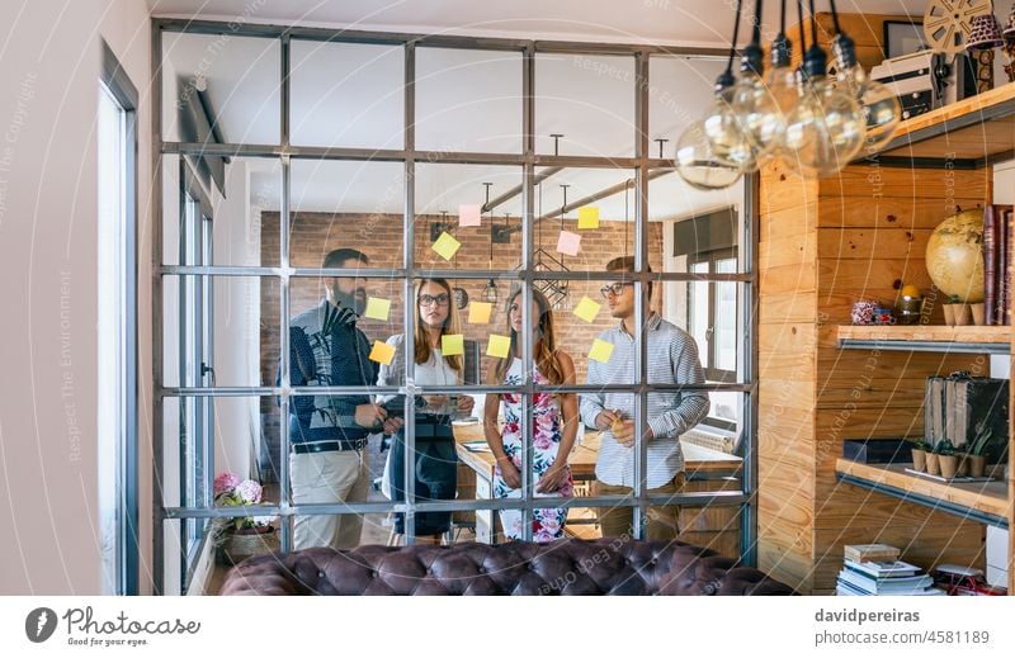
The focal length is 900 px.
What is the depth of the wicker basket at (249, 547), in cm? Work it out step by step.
Endpoints: (219, 552), (277, 534)
Actual size: about 18.5 cm
Size in the image = sqrt((277 - 219)^2 + (552 - 534)^2) = 61 px
Depth = focal length * actual size / size in the image = 900 * 18.5 / 61 = 273.0 cm
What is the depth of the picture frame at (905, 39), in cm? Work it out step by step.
Endpoints: (883, 47), (927, 47)
Actual size: about 12.4 cm
Size in the image = 927 - 883 = 44 px
Depth = focal length * actual size / size in the image = 900 * 12.4 / 44 = 253.6 cm
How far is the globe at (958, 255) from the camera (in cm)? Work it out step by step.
Endpoints: (962, 210), (961, 302)
Actual size: about 21.9 cm
Size in the image = sqrt((962 - 961)^2 + (302 - 210)^2) = 92 px
Depth = focal length * actual size / size in the image = 900 * 21.9 / 92 = 214.2 cm
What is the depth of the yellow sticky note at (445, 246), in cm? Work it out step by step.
Endpoints: (454, 236), (438, 256)
Actual size: about 7.3 cm
Size in the image = sqrt((454 - 438)^2 + (256 - 236)^2) = 26 px
Depth = focal length * actual size / size in the image = 900 * 7.3 / 26 = 252.7 cm
